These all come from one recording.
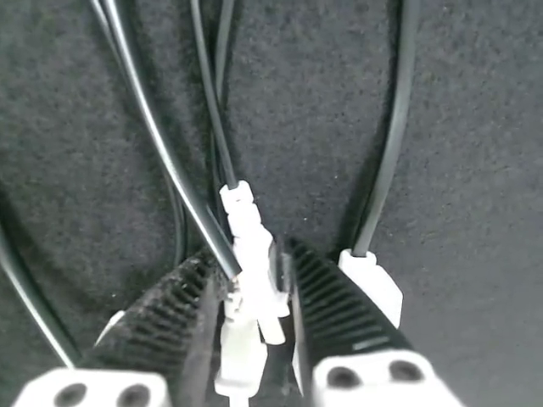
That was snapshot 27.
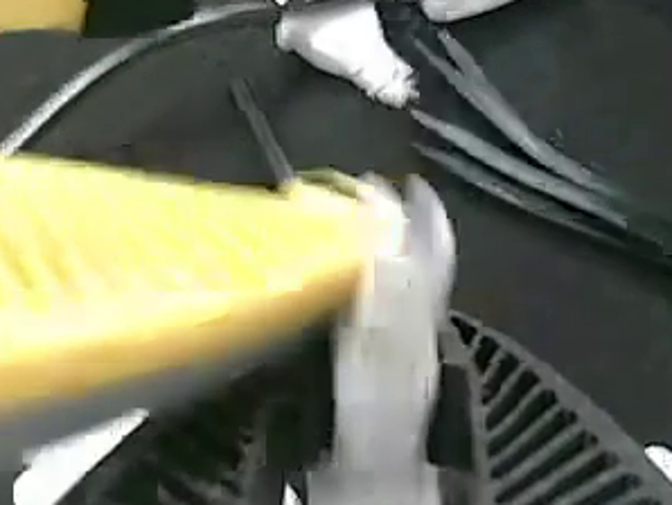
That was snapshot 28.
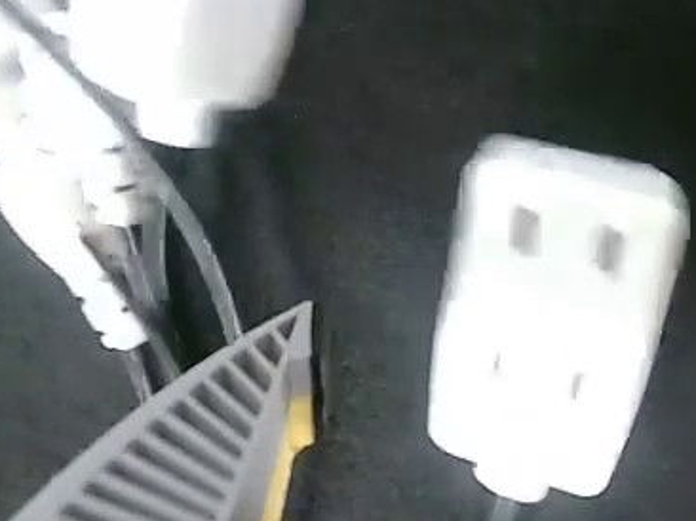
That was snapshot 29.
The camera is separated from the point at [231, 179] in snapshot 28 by 240 millimetres.
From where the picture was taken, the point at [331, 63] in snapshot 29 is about 162 millimetres away.
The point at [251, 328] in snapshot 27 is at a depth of 129 millimetres.
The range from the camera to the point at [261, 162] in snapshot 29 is 173 millimetres.
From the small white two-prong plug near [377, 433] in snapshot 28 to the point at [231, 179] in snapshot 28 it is 132 millimetres.
